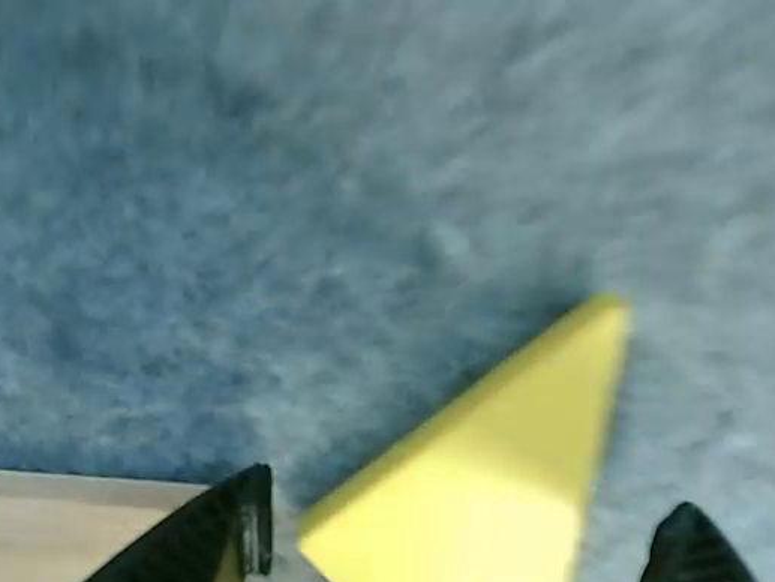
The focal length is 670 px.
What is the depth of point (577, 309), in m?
0.114
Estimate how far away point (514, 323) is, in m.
0.117
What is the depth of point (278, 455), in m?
0.125
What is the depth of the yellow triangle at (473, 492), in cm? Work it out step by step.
Real size ≈ 4.0 cm
Edges: (367, 468), (583, 518)
Size in the image = √((583 - 367)² + (518 - 468)²) = 222 px
Distance from the camera = focal length × real size / size in the image = 670 × 4.0 / 222 = 12.1 cm
